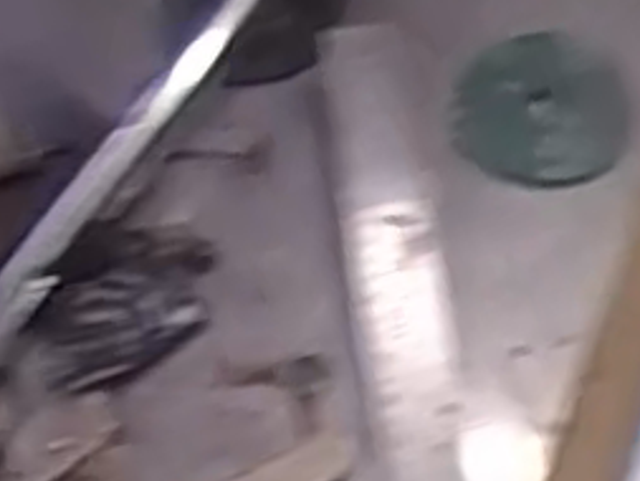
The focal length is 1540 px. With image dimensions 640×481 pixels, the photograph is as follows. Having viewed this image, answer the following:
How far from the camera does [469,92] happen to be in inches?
30.27

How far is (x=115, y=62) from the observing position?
778 mm

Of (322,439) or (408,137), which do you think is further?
(408,137)

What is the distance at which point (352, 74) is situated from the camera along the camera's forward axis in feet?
2.508

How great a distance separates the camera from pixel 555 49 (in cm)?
78.7

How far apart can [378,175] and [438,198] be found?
0.032 meters

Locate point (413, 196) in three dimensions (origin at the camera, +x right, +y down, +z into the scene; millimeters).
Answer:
(44, -21, 727)

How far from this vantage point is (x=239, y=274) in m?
0.719

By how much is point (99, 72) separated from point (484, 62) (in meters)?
0.194

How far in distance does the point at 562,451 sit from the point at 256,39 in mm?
262

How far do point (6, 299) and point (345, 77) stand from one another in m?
0.197

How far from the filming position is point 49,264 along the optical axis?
0.707 m

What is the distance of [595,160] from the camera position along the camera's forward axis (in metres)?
0.760

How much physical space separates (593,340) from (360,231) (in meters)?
0.118

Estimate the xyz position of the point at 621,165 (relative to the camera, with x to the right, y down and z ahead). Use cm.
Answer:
(14.7, -3.6, 74.2)

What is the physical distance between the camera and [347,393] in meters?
0.682

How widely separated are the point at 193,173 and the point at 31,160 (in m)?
0.076

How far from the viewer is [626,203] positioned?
2.385ft

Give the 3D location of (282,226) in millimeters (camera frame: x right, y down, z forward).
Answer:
(-18, -7, 728)

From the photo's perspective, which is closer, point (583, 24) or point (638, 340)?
point (638, 340)
